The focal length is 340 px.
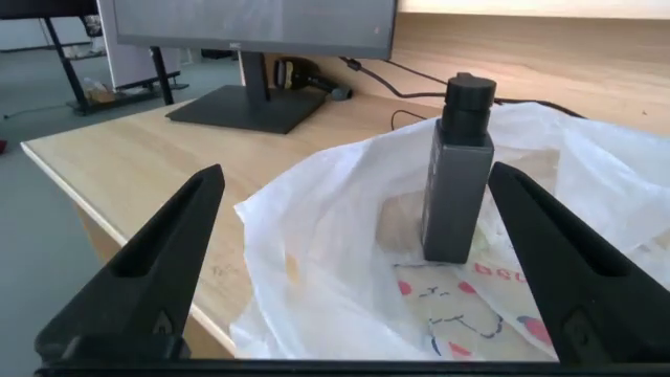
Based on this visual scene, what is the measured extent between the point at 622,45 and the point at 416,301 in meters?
0.407

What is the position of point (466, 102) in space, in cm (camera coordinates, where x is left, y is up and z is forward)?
(-8.7, 5.5, 22.6)

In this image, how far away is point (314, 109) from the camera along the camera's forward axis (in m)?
0.599

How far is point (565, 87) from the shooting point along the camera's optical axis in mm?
453

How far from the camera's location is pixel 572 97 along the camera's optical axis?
1.491 ft

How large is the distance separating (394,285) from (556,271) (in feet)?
0.563

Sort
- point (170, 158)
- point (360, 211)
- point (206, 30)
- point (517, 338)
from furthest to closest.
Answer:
point (206, 30), point (170, 158), point (360, 211), point (517, 338)

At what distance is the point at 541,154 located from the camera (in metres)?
0.302

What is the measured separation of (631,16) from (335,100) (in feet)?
1.425

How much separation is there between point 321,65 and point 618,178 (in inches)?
21.21

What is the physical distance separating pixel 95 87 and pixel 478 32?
380.5 cm

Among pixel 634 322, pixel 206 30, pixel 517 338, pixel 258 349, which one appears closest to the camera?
pixel 634 322

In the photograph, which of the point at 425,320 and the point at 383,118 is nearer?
the point at 425,320

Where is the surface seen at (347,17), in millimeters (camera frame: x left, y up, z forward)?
(-16, 231, 470)

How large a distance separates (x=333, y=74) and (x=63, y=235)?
1808mm

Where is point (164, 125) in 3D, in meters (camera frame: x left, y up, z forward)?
(0.274, 0.098, 0.550)

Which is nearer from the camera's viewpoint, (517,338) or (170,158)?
(517,338)

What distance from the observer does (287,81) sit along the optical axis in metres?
0.686

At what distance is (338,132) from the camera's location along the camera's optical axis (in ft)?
1.733

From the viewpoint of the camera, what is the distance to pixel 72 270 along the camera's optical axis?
1527 millimetres

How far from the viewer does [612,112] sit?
1.426 ft

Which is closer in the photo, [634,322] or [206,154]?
[634,322]

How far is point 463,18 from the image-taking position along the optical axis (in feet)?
1.602
